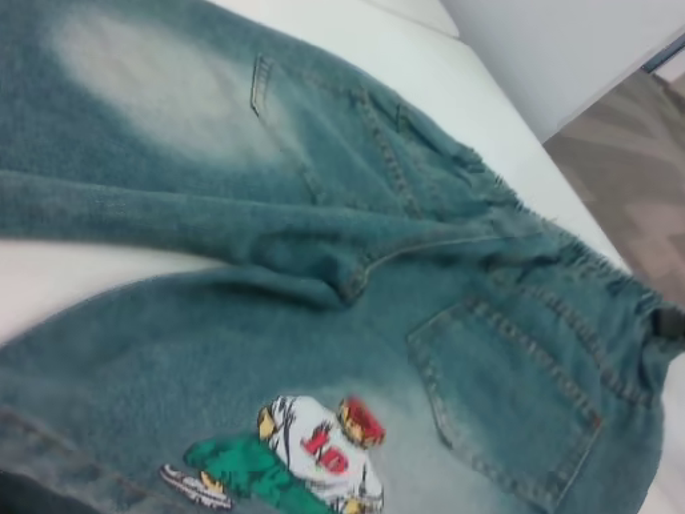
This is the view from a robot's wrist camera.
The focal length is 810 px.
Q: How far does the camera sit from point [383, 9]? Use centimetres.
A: About 79.5 centimetres
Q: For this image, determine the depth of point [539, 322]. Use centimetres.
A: About 56.2 centimetres
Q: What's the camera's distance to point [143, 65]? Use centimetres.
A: About 42.0 centimetres
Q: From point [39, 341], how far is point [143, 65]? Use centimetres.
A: About 19.5 centimetres
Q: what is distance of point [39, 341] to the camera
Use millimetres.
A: About 272 millimetres
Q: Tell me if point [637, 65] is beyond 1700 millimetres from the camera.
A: No
